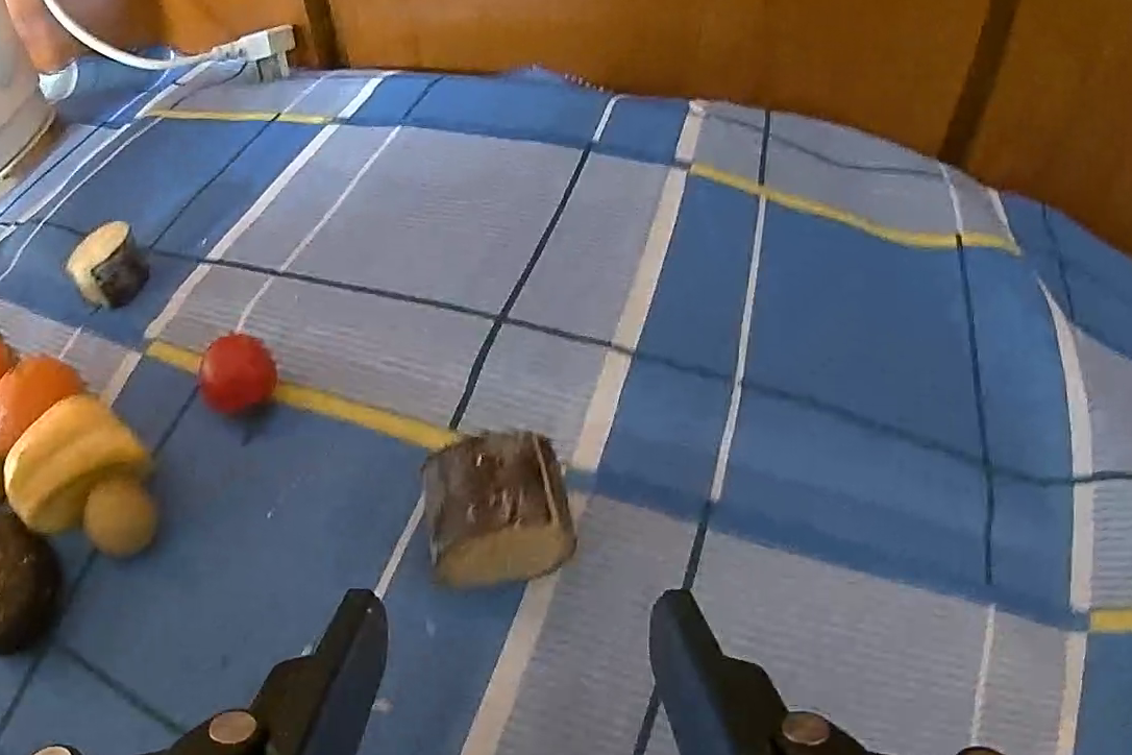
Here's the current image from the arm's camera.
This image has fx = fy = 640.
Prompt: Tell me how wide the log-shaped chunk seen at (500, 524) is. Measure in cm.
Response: About 3.4 cm

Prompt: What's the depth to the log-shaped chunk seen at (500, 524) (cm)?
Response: About 14.1 cm

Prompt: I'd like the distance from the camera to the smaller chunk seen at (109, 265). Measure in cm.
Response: About 21.5 cm

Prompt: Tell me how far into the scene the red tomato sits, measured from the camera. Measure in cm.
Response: About 18.4 cm

